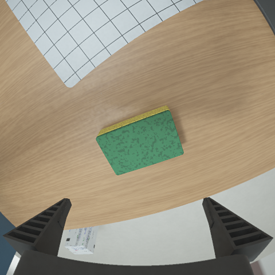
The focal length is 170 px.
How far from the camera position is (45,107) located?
0.240 metres

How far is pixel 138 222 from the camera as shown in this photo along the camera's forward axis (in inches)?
66.92

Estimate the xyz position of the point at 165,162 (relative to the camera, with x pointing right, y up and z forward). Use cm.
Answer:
(4.6, -4.1, 27.6)

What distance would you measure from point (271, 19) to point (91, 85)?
0.941 ft

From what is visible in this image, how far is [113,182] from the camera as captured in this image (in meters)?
0.298

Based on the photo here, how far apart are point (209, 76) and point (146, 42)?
0.096 metres

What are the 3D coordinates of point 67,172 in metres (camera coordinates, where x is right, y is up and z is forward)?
(-0.128, -0.064, 0.293)

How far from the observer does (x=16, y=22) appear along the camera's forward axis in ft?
0.582

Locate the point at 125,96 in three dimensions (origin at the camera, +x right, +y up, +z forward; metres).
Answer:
(-0.017, 0.056, 0.231)

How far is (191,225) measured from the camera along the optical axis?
1724 millimetres

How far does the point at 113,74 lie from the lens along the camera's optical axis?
21.7 cm

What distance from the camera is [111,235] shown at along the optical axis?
6.077 ft

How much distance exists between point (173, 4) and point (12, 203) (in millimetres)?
547

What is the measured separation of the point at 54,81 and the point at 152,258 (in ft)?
8.847

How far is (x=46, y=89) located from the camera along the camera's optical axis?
0.227 metres

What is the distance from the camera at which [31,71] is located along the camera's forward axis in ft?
0.704
